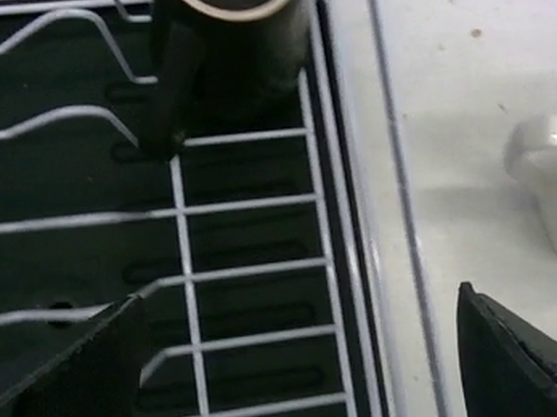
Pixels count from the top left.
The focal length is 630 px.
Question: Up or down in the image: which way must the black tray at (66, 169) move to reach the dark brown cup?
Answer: up

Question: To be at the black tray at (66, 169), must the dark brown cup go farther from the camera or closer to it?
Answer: farther

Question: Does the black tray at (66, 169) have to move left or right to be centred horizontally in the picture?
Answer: right

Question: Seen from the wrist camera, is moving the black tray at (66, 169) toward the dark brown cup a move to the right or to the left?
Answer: right

